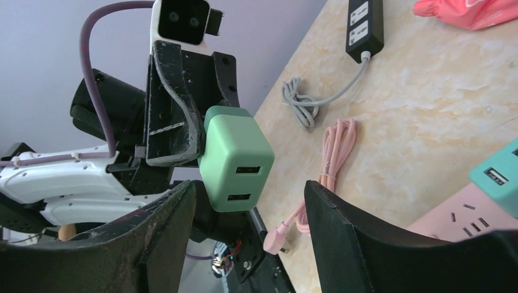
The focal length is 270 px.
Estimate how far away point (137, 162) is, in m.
0.321
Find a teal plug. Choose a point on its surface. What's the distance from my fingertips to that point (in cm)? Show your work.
Where the fingertips would meet: at (252, 184), depth ≈ 14.9 cm
Teal plug: at (236, 160), depth ≈ 11.9 cm
Ahead = object depth − fingertip depth = 11.9 − 14.9 = -3.0 cm
Right of the fingertips ≈ -0.6 cm
Down from the fingertips ≈ -1.5 cm
Straight-line distance = √(ahead² + right² + down²) = √((-3.0)² + (-0.6)² + (-1.5)²) = 3.4 cm
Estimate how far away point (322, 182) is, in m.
0.359
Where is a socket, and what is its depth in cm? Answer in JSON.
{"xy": [468, 215], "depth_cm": 19.9}
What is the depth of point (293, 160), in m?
0.471
